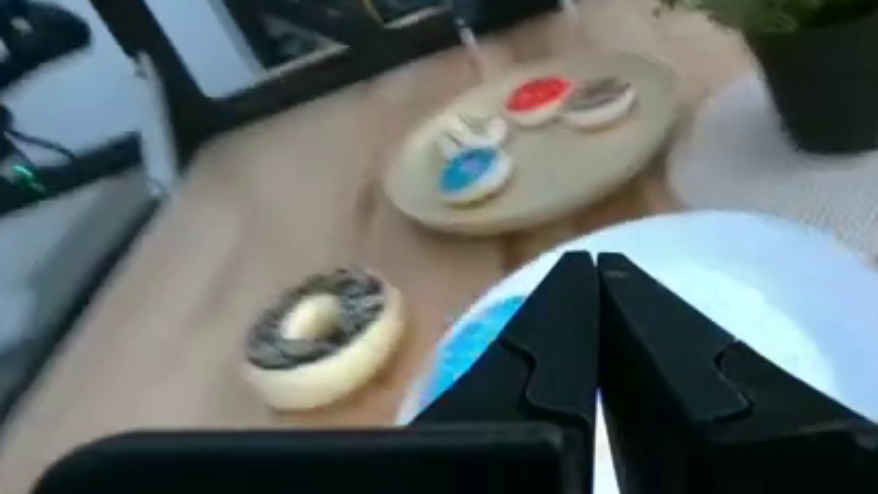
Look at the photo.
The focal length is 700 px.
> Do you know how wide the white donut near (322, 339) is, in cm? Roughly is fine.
8 centimetres
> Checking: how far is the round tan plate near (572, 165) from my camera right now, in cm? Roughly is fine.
44 centimetres
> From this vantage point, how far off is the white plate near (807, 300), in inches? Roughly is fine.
11 inches
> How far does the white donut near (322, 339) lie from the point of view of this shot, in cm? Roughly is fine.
34 centimetres
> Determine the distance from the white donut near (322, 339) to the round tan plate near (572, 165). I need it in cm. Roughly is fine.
18 centimetres
